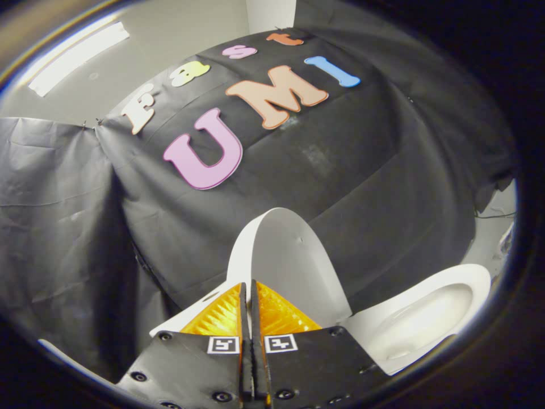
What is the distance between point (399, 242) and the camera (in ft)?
1.89

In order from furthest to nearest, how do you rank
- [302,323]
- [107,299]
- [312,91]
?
[312,91] → [107,299] → [302,323]

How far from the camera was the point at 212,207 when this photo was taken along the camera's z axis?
2.160 ft

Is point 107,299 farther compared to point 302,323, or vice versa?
point 107,299

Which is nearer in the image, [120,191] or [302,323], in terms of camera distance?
[302,323]

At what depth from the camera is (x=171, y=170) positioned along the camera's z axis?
676mm

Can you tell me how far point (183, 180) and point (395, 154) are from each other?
86.5 centimetres

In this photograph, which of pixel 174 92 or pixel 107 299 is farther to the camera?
pixel 174 92

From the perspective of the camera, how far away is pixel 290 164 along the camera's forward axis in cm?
63.1

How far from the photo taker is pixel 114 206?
63.6 cm

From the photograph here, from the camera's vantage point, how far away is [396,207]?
59.1cm

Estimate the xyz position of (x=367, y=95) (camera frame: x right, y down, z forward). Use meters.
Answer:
(0.444, -0.555, 0.608)

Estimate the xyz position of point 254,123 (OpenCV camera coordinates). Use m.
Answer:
(-0.060, -0.345, 0.629)

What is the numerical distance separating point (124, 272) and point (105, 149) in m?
0.78

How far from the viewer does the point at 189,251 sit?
65.5 cm

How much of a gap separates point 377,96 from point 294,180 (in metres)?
0.64

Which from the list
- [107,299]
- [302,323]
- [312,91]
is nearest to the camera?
[302,323]

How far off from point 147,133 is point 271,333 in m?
0.95

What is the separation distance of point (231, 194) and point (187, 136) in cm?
34.2

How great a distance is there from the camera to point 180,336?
56mm

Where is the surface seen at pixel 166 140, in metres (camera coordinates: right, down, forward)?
(-0.449, -0.329, 0.664)

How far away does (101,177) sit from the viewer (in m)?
0.60

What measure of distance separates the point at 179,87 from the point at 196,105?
0.21 metres
